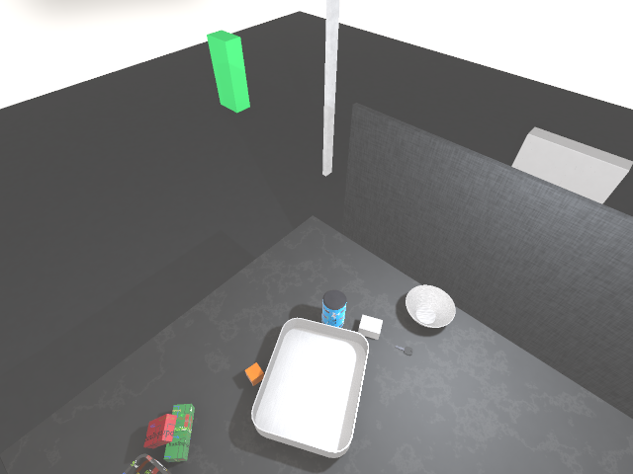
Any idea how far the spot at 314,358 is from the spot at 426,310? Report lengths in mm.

~377 mm.

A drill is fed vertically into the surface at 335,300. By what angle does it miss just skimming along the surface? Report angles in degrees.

~90°.

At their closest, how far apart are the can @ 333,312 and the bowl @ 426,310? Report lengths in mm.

~178 mm.

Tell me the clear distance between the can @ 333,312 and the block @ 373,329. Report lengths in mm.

~47 mm.

